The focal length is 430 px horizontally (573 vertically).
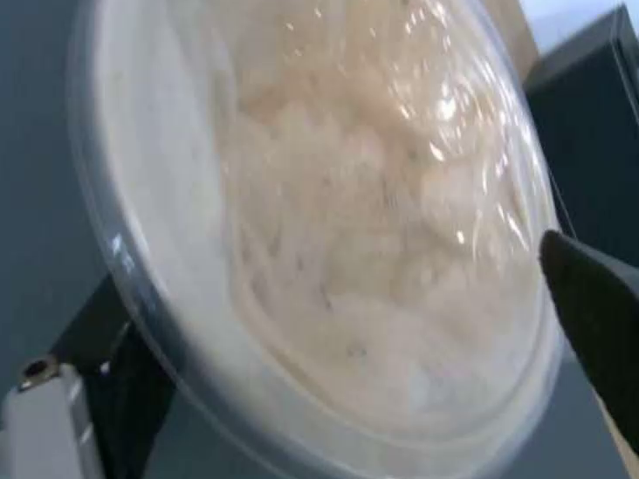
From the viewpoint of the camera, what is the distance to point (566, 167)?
37.8 cm

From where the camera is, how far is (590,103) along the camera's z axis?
348 millimetres

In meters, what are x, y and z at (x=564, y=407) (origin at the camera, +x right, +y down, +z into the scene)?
(0.190, 0.098, 0.314)

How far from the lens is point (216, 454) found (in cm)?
14.3

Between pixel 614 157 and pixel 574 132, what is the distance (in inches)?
1.44

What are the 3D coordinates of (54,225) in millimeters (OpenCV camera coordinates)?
(-78, -3, 129)

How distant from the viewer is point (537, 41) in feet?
1.61

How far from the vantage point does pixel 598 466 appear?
32.9cm

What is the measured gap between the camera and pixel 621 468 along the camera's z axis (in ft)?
1.18

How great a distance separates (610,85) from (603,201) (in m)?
0.08

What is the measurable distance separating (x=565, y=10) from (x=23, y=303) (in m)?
0.55

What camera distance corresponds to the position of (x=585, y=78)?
0.34 m

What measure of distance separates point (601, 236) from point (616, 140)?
0.07 metres

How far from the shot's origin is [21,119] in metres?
0.13

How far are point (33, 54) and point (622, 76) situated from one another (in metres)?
0.39

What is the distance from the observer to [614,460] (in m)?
0.35

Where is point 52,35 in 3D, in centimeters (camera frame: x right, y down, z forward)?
(-8.5, -4.9, 14.1)
